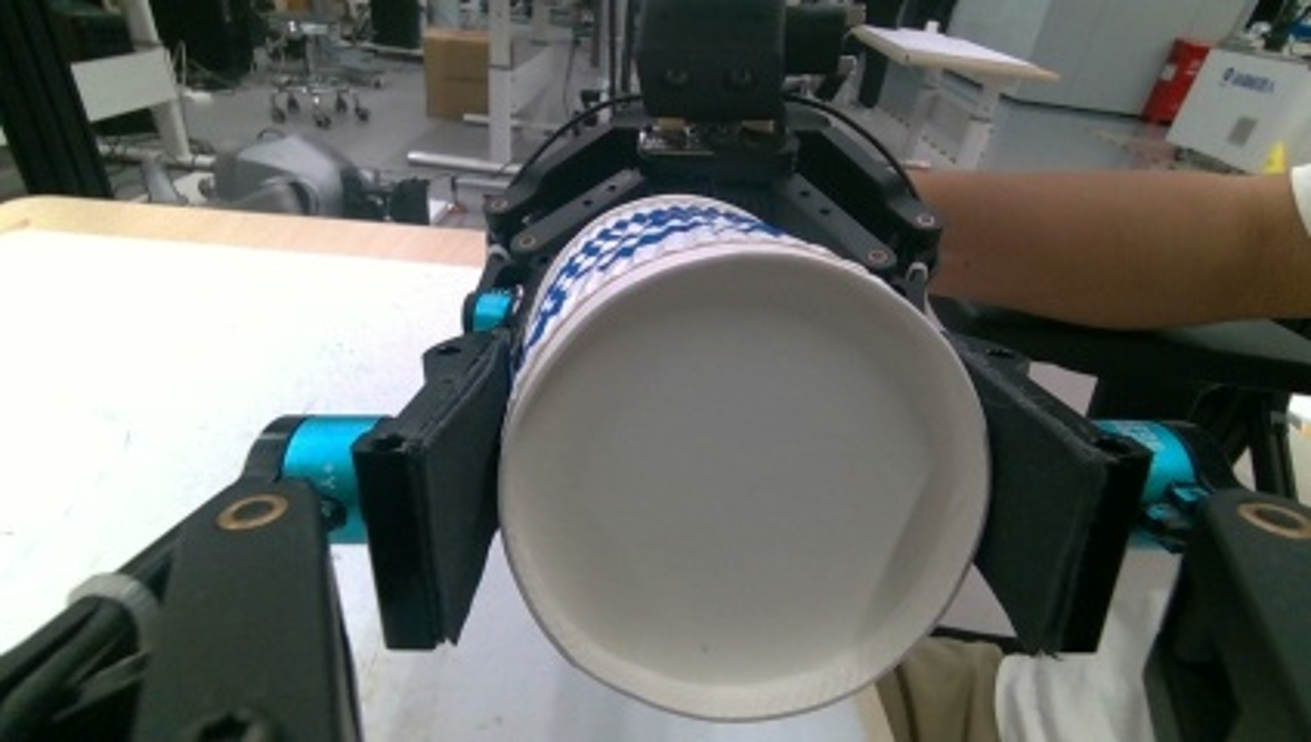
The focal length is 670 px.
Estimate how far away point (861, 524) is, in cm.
8.7
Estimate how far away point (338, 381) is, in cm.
35.2
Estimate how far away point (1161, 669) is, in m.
0.071
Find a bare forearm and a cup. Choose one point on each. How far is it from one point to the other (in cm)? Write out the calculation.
Bare forearm: pixel (1114, 245), depth: about 31.6 cm
Cup: pixel (743, 477), depth: about 8.5 cm
Offset in the image plane: about 21.9 cm
Depth offset = 31.6 - 8.5 = 23.1 cm
Total distance = sqrt(offset in the image plane^2 + depth offset^2) = sqrt(21.9^2 + 23.1^2) = 31.8 cm
